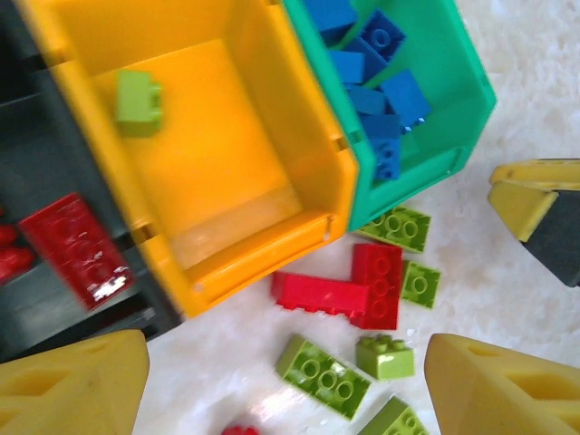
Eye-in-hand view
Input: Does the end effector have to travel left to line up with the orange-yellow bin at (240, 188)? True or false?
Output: True.
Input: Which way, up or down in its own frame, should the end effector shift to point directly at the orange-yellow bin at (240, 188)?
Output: Down.
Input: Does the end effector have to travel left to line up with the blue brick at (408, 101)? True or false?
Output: False.
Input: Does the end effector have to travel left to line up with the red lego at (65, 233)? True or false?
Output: True.
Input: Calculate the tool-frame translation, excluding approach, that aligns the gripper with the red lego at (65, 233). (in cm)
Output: Left: 12.7 cm, down: 2.4 cm.
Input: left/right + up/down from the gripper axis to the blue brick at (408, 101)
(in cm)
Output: Right: 9.3 cm, up: 3.4 cm.
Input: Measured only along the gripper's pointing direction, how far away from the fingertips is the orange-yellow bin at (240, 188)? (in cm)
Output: Around 17.3 cm.
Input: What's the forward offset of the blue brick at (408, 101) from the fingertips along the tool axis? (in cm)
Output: Around 21.5 cm.
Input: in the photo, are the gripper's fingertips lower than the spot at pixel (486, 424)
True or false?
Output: False.
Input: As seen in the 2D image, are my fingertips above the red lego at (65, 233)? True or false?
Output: False.
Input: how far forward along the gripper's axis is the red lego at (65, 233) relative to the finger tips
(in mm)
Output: Around 110 mm.
